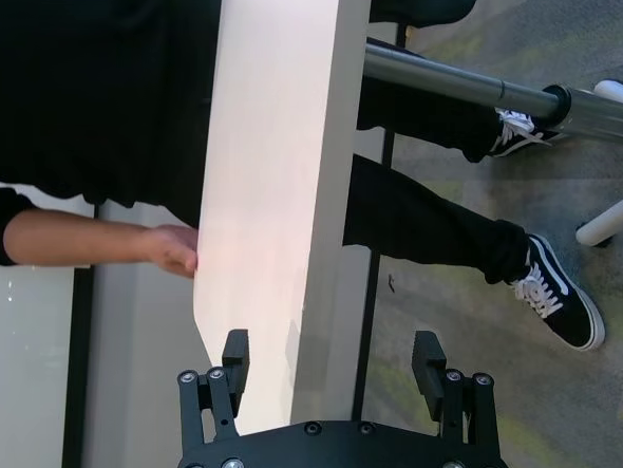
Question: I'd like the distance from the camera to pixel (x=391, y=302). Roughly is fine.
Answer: Roughly 154 centimetres.

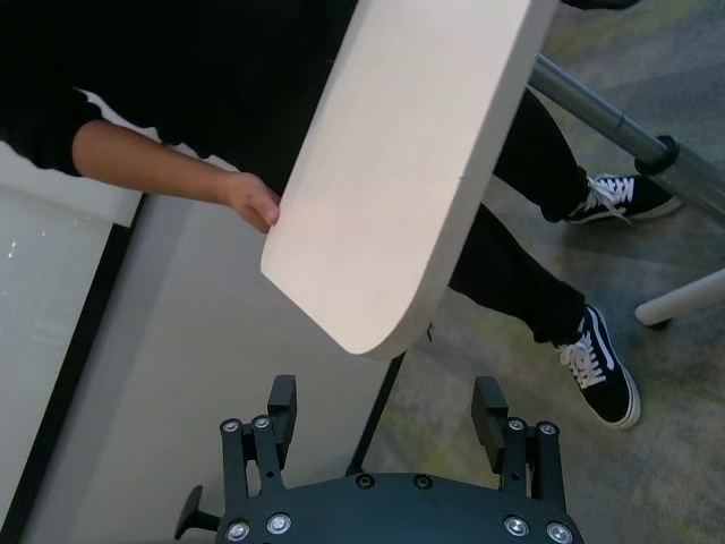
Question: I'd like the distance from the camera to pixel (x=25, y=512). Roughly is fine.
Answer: Roughly 128 centimetres.

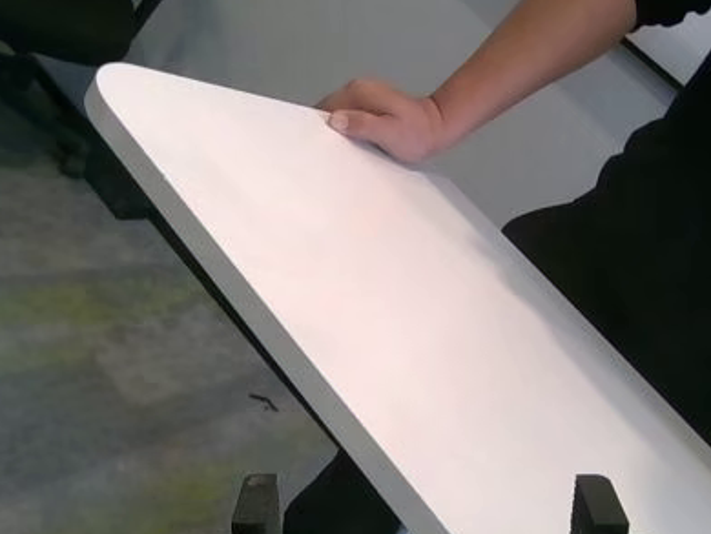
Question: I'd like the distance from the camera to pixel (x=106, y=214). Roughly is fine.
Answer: Roughly 176 centimetres.

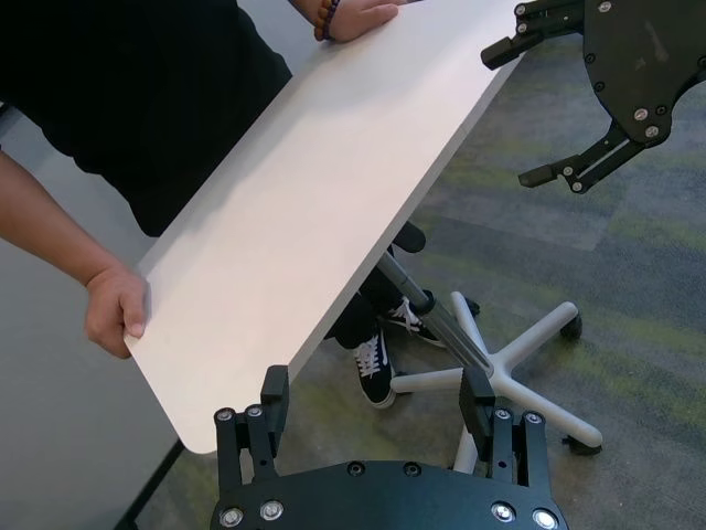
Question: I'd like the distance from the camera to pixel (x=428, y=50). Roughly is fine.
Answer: Roughly 51 centimetres.

